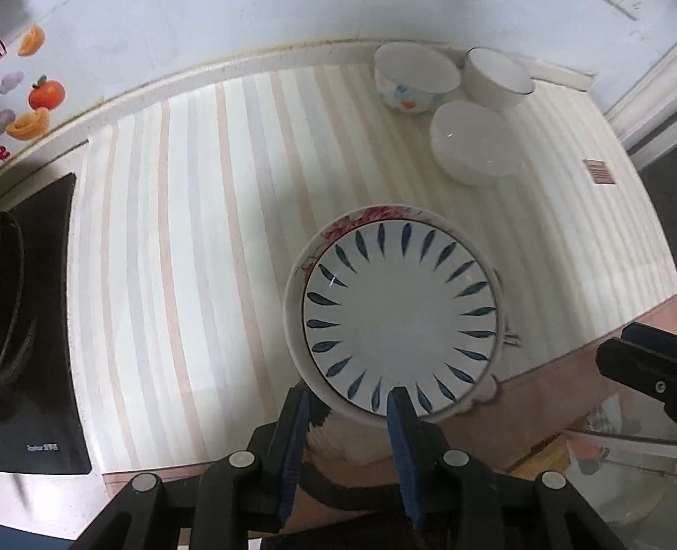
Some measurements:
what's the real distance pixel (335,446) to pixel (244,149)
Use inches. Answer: approximately 13.1 inches
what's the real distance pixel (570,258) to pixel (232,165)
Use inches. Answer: approximately 17.1 inches
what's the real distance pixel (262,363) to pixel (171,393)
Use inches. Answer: approximately 3.9 inches
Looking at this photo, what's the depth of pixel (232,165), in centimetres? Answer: approximately 34.8 centimetres
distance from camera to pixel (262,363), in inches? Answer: approximately 11.4 inches
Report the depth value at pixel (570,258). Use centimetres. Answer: approximately 35.6 centimetres
